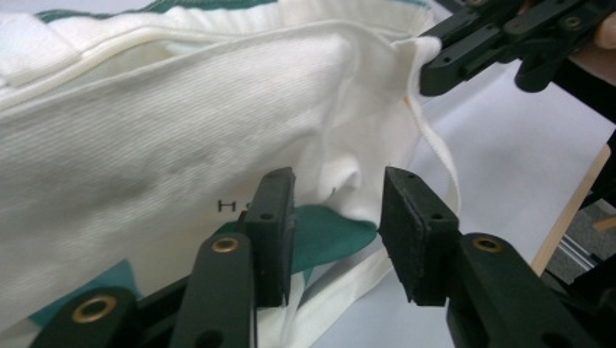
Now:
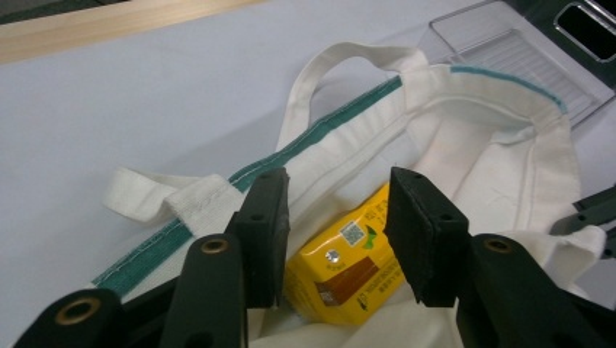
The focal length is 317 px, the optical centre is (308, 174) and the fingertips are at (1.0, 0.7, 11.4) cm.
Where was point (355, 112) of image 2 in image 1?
[217, 7]
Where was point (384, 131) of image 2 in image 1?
[254, 35]
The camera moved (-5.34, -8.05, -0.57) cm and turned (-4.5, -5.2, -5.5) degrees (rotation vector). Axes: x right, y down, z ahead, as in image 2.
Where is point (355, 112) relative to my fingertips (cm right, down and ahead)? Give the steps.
Match in image 1: (217, 7)
Lens distortion: small
Corrected for the turn = (217, 7) rotated by (4.5, 5.2, 5.5) degrees = (262, -29)
Parallax in y = -29 - 112 = -141 px
Pixels from centre = -29 - 174 = -203 px
Depth = (focal length * move down - pixels from centre * move ahead) / parallax = (317 * (-8.05) - (-203) * (-0.57)) / (-141) = (-2551.85 - 115.71) / (-141) = -2667.56 / (-141) = 18.9 cm
Right of the camera = (x - centre x) * depth / focal length = (355 - 308) * 18.9 / 317 = 2.8 cm
Down from the camera = (y - centre y) * depth / focal length = (112 - 174) * 18.9 / 317 = -3.7 cm
Offset = (right, down, depth) - fingertips = (2.8, -3.7, 18.9) - (1.0, 0.7, 11.4) = (1.8, -4.4, 7.5) cm
Between the fingers? no
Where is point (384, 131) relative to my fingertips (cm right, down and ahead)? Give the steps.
Match in image 1: (254, 35)
Lens distortion: small
Corrected for the turn = (254, 35) rotated by (4.5, 5.2, 5.5) degrees = (297, 2)
Parallax in y = 2 - 131 = -129 px
Pixels from centre = 2 - 174 = -172 px
Depth = (focal length * move down - pixels from centre * move ahead) / parallax = (317 * (-8.05) - (-172) * (-0.57)) / (-129) = (-2551.85 - 98.04) / (-129) = -2649.89 / (-129) = 20.5 cm
Right of the camera = (x - centre x) * depth / focal length = (384 - 308) * 20.5 / 317 = 4.9 cm
Down from the camera = (y - centre y) * depth / focal length = (131 - 174) * 20.5 / 317 = -2.8 cm
Offset = (right, down, depth) - fingertips = (4.9, -2.8, 20.5) - (1.0, 0.7, 11.4) = (3.9, -3.5, 9.1) cm
Between the fingers? no
